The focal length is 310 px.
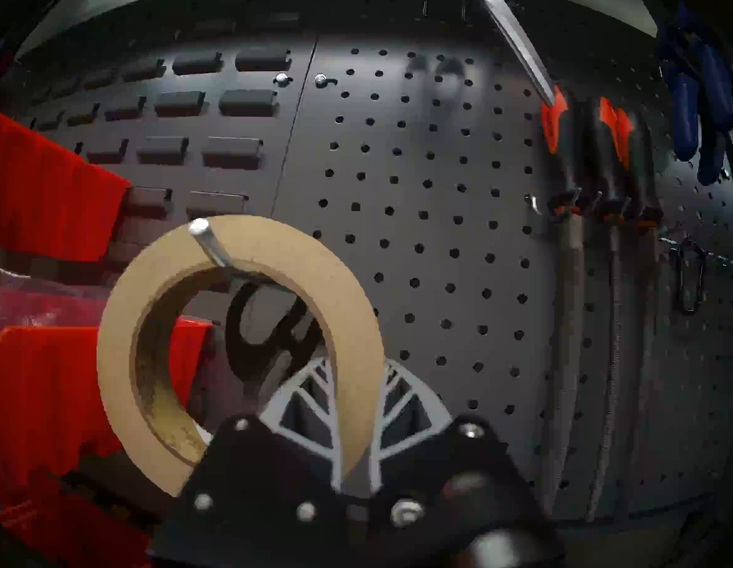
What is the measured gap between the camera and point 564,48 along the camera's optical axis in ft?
0.789

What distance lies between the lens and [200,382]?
0.694 ft

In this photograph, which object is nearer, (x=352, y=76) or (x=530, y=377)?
(x=530, y=377)

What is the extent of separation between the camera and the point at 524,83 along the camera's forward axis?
23.6 cm

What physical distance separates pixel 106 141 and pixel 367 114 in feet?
0.853

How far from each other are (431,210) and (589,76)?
21.2cm

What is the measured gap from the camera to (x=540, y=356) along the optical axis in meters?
0.202

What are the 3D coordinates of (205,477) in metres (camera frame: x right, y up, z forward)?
(-0.035, -0.043, 0.059)

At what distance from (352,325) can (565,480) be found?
20.5 cm

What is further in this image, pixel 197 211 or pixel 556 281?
pixel 197 211

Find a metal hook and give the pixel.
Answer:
(211, 248)

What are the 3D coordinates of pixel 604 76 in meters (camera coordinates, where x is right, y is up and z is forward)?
(0.228, 0.197, 0.234)

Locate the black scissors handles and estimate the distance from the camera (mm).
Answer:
(260, 322), 216 mm

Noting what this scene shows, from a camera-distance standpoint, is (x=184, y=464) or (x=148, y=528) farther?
(x=148, y=528)

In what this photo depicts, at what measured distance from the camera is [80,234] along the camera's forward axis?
0.195 meters

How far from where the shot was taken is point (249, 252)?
109mm

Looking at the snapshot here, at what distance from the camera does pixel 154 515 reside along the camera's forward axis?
0.199m

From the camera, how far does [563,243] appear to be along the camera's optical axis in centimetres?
19.5

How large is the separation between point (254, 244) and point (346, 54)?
237 mm
